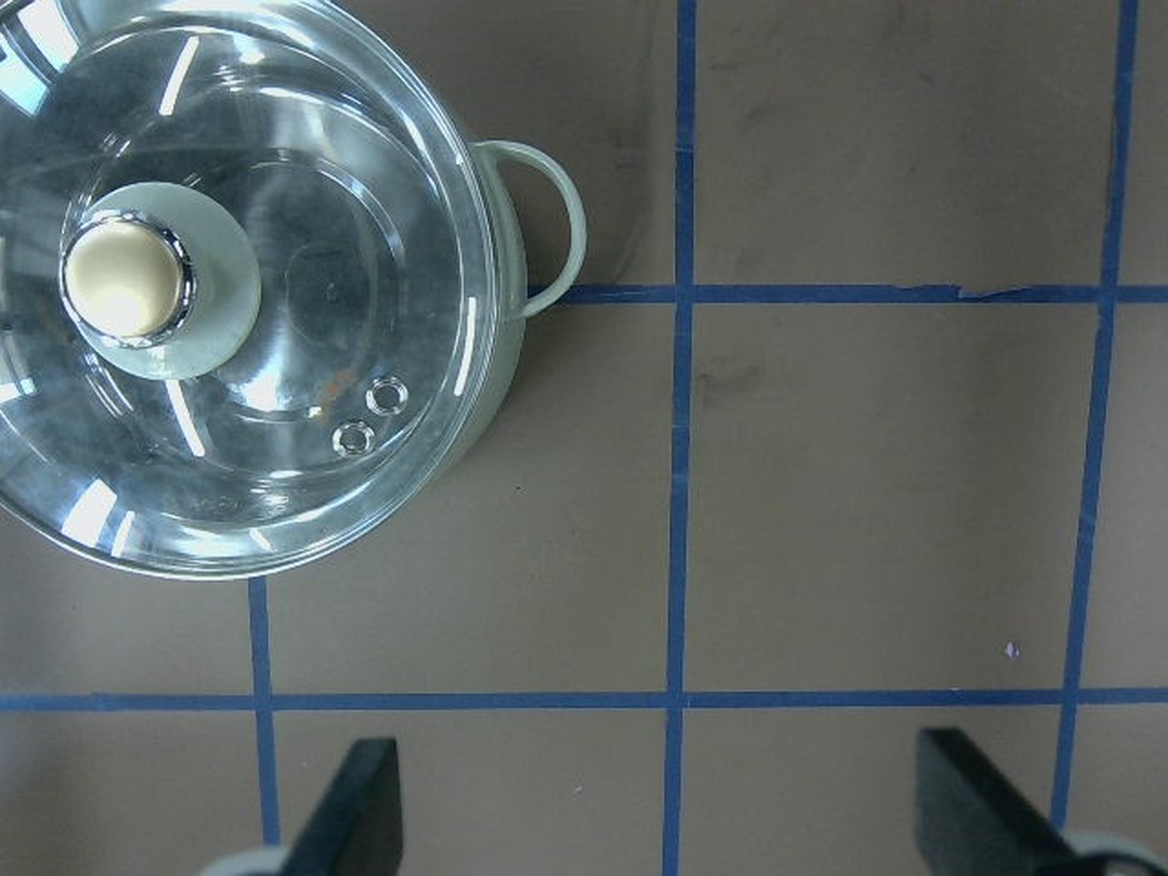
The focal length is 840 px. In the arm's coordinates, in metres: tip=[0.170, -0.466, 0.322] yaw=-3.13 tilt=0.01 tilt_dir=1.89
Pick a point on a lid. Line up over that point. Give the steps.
Lid: at (276, 402)
Going straight down, the gripper lands at: (610, 485)
Error right in the image ≈ -0.147 m
Error up in the image ≈ 0.056 m
Image right, in the arm's axes = (cos(yaw), sin(yaw)) = (cos(-3.13), sin(-3.13)) = (-1.000, -0.012)
Image up, in the arm's axes = (-sin(yaw), cos(yaw)) = (0.012, -1.000)
Move = error right * image right + error up * image up = -0.147 * (-1.000, -0.012) + 0.056 * (0.012, -1.000) = (0.148, -0.054) m
New position = tip + move = (0.170, -0.466) + (0.148, -0.054) = (0.318, -0.520) m
Length of the move = sqrt(0.148^2 + (-0.054)^2) = 0.158 m
Lined up before the move (within 0.02 m)? 0.158 >= 0.02, so no
